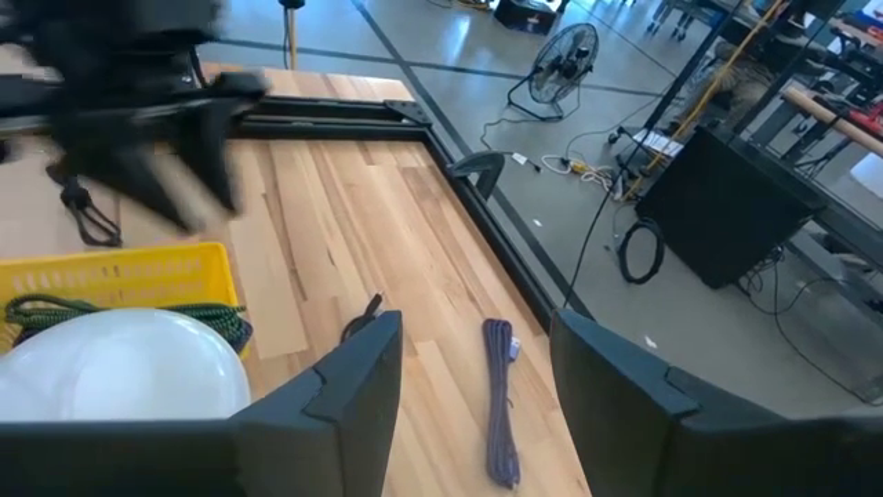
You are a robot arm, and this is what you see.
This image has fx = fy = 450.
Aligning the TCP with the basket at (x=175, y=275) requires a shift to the left.
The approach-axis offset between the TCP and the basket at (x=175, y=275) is 23.8 cm.
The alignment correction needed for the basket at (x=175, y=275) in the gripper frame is 22.6 cm to the left and 9.1 cm down.
